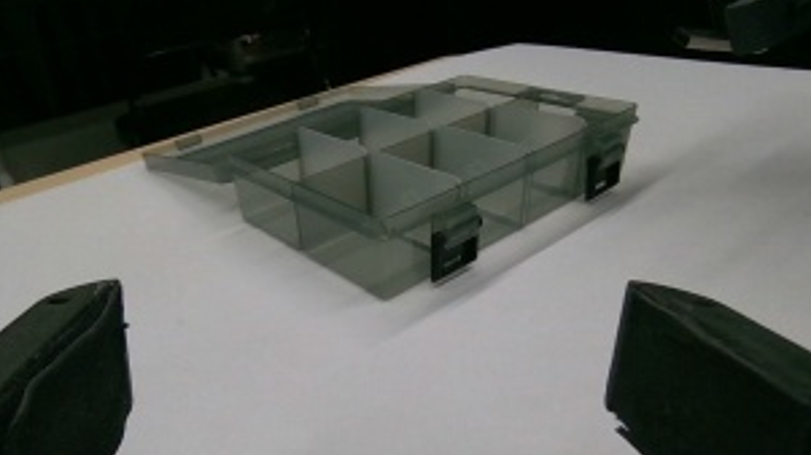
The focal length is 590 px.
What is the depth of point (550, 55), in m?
0.631
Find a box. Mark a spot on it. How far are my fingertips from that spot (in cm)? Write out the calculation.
Where the fingertips would meet: pixel (381, 320), depth ~ 11.2 cm
Box: pixel (389, 179), depth ~ 29.0 cm
Forward = object depth - fingertip depth = 29.0 - 11.2 = 17.8 cm
Right of the fingertips ~ 2.0 cm
Down from the fingertips ~ -6.7 cm
Straight-line distance = sqrt(forward**2 + right**2 + down**2) = sqrt(17.8**2 + 2.0**2 + (-6.7)**2) = 19.1 cm
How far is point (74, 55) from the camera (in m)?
1.471
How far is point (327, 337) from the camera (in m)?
0.244
